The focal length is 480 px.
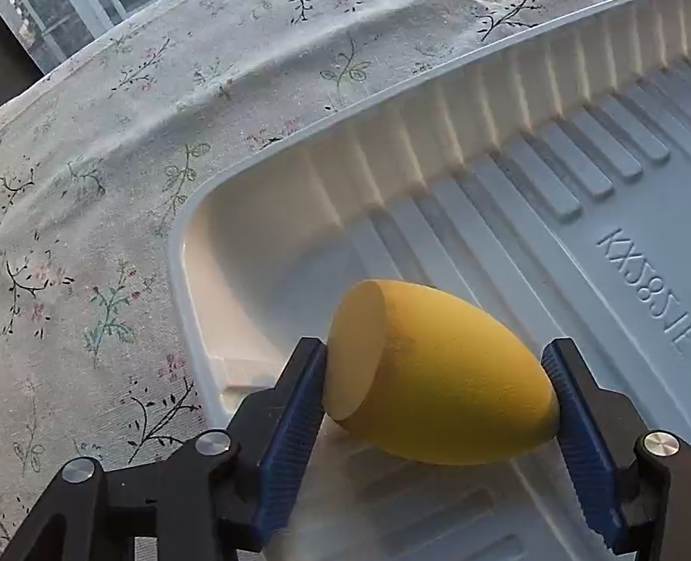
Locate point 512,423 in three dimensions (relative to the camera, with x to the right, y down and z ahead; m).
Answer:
(0.033, 0.030, 0.093)

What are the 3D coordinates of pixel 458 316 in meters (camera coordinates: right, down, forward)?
(0.024, 0.008, 0.099)

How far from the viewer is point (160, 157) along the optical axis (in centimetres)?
20.1

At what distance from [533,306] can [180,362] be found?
115 millimetres

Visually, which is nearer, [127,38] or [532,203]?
[532,203]

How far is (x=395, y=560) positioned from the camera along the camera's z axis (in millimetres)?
111

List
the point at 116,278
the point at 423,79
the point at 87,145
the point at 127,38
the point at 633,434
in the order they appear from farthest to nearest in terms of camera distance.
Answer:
the point at 127,38, the point at 87,145, the point at 116,278, the point at 423,79, the point at 633,434

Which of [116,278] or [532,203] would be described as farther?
[116,278]

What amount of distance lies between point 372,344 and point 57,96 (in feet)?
0.975

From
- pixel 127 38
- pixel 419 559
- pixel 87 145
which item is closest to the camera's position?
pixel 419 559

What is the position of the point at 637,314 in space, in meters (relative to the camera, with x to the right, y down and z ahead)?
(0.083, 0.012, 0.120)

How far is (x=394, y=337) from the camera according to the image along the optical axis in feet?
0.303

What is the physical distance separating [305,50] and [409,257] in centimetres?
11.8

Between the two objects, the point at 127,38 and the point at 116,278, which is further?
the point at 127,38

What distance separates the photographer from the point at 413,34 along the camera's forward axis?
0.193 m

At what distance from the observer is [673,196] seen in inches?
5.09

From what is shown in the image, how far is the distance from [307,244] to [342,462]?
0.070 metres

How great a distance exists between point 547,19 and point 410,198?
0.367 feet

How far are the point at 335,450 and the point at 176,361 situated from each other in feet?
0.211

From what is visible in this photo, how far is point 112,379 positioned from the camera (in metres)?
0.161

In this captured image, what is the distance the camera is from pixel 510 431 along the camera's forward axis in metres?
0.093

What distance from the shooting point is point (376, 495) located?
0.394ft

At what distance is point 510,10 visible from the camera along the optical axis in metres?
0.183
